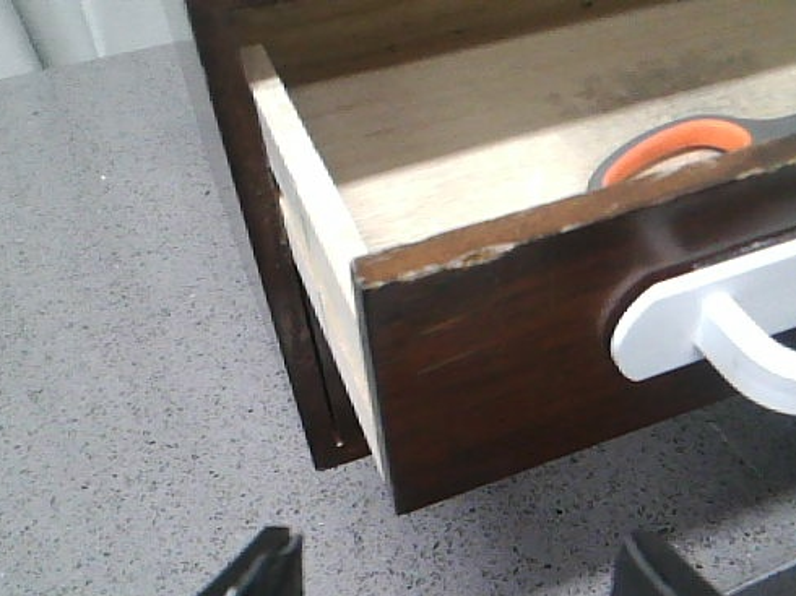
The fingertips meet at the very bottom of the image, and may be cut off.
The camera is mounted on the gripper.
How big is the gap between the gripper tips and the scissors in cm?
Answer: 25
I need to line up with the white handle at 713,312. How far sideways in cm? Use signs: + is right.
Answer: 6
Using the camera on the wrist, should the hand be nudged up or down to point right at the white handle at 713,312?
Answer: up
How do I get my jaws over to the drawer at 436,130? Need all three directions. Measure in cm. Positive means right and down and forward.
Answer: -1, -4, 24
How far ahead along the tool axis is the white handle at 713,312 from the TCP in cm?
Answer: 8
